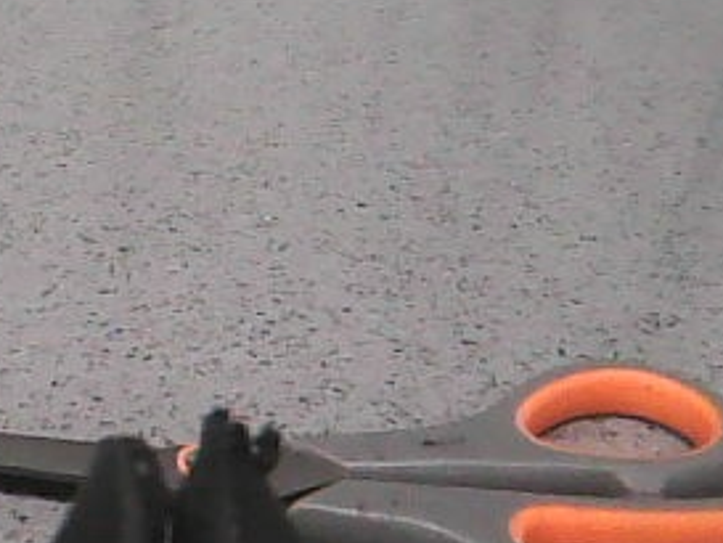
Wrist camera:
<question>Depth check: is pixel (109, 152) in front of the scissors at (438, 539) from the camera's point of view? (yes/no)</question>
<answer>No.</answer>
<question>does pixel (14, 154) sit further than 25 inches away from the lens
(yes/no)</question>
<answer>No.</answer>
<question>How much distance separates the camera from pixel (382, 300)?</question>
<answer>Roughly 32.6 centimetres from the viewpoint.</answer>
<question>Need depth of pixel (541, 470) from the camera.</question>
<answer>Close to 26.0 centimetres.</answer>
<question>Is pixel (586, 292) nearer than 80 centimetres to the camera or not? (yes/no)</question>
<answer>Yes.</answer>
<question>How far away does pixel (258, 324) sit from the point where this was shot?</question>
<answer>Estimated at 30.8 centimetres.</answer>
